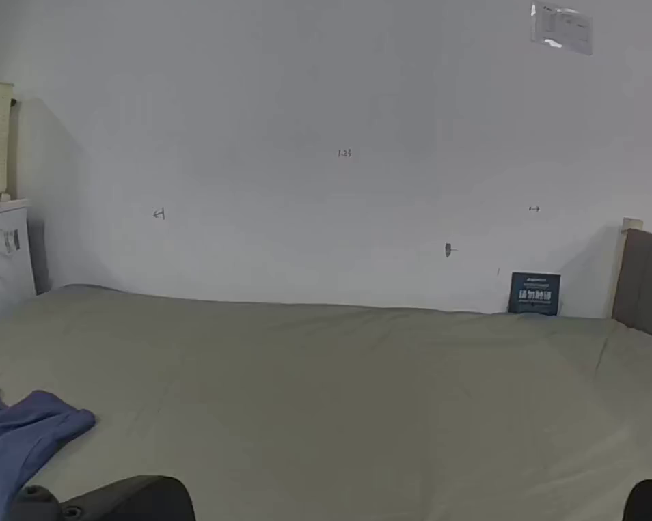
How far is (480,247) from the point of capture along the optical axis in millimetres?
1152

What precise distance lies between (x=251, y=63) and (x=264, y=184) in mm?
401

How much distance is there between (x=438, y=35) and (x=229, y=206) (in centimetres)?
84.8

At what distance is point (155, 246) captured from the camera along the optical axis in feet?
4.346

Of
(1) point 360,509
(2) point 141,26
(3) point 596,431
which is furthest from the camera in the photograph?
(2) point 141,26

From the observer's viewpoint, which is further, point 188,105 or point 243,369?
point 188,105

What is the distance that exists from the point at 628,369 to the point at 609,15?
3.885ft

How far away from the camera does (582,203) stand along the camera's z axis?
1.067 meters

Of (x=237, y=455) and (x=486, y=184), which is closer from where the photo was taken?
(x=237, y=455)

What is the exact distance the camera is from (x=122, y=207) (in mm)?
1322

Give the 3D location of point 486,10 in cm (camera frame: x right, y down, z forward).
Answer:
(45.9, -81.4, 100.5)

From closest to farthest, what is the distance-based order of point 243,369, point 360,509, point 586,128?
point 360,509 → point 243,369 → point 586,128

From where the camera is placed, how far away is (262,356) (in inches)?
32.62

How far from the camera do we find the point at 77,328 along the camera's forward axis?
0.952 metres

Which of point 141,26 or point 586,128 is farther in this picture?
point 141,26

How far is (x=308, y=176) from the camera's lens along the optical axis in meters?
1.197

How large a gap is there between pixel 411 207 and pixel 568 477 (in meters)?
0.896

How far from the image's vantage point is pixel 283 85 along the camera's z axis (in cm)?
115.6

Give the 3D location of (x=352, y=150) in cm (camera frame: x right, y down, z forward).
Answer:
(7.4, -33.6, 116.1)

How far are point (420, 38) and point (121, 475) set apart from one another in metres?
1.282

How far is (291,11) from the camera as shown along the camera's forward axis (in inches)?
43.54

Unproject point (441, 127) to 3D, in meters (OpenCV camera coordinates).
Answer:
(0.336, -0.412, 1.105)

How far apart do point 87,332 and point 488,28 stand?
145.0 centimetres
